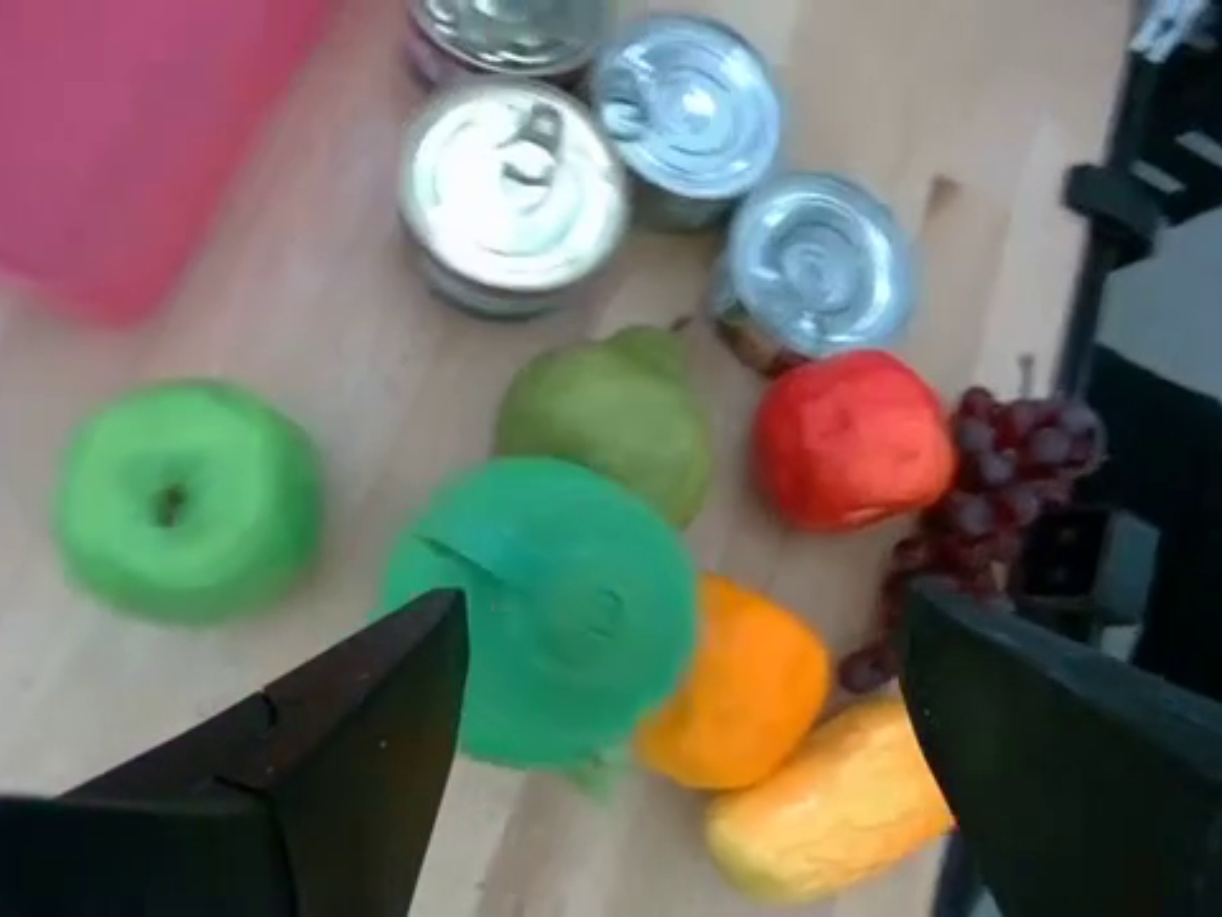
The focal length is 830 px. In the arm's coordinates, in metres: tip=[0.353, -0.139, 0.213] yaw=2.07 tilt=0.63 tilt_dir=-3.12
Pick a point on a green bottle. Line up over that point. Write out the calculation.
Green bottle: at (553, 607)
Spot straight below the gripper: (553, 622)
Error right in the image ≈ 0.000 m
Error up in the image ≈ 0.004 m
Image right, in the arm's axes = (cos(yaw), sin(yaw)) = (cos(2.07), sin(2.07)) = (-0.479, 0.878)
Image up, in the arm's axes = (-sin(yaw), cos(yaw)) = (-0.878, -0.479)
Move = error right × image right + error up × image up = 0.000 × (-0.479, 0.878) + 0.004 × (-0.878, -0.479) = (-0.004, -0.002) m
Target = tip + move = (0.353, -0.139) + (-0.004, -0.002) = (0.349, -0.141) m
Distance to move = √((-0.004)² + (-0.002)²) = 0.004 m
Lined up before the move (within 0.02 m)? 0.004 < 0.02, so yes
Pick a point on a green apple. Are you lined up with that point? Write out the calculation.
Green apple: at (187, 500)
Spot straight below the gripper: (553, 622)
Error right in the image ≈ -0.084 m
Error up in the image ≈ 0.036 m
Image right, in the arm's axes = (cos(yaw), sin(yaw)) = (cos(2.07), sin(2.07)) = (-0.479, 0.878)
Image up, in the arm's axes = (-sin(yaw), cos(yaw)) = (-0.878, -0.479)
Move = error right × image right + error up × image up = -0.084 × (-0.479, 0.878) + 0.036 × (-0.878, -0.479) = (0.009, -0.091) m
Target = tip + move = (0.353, -0.139) + (0.009, -0.091) = (0.362, -0.230) m
Distance to move = √(0.009² + (-0.091)²) = 0.091 m
Lined up (within 0.02 m)? 0.091 ≥ 0.02, so no
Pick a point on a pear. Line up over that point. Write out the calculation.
Pear: at (609, 431)
Spot straight below the gripper: (553, 622)
Error right in the image ≈ 0.038 m
Error up in the image ≈ 0.062 m
Image right, in the arm's axes = (cos(yaw), sin(yaw)) = (cos(2.07), sin(2.07)) = (-0.479, 0.878)
Image up, in the arm's axes = (-sin(yaw), cos(yaw)) = (-0.878, -0.479)
Move = error right × image right + error up × image up = 0.038 × (-0.479, 0.878) + 0.062 × (-0.878, -0.479) = (-0.073, 0.004) m
Target = tip + move = (0.353, -0.139) + (-0.073, 0.004) = (0.280, -0.135) m
Distance to move = √((-0.073)² + 0.004²) = 0.073 m
Lined up before the move (within 0.02 m)? 0.073 ≥ 0.02, so no
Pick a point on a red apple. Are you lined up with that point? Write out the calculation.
Red apple: at (851, 439)
Spot straight below the gripper: (553, 622)
Error right in the image ≈ 0.129 m
Error up in the image ≈ 0.066 m
Image right, in the arm's axes = (cos(yaw), sin(yaw)) = (cos(2.07), sin(2.07)) = (-0.479, 0.878)
Image up, in the arm's axes = (-sin(yaw), cos(yaw)) = (-0.878, -0.479)
Move = error right × image right + error up × image up = 0.129 × (-0.479, 0.878) + 0.066 × (-0.878, -0.479) = (-0.120, 0.082) m
Target = tip + move = (0.353, -0.139) + (-0.120, 0.082) = (0.233, -0.057) m
Distance to move = √((-0.120)² + 0.082²) = 0.145 m
Lined up (within 0.02 m)? 0.145 ≥ 0.02, so no
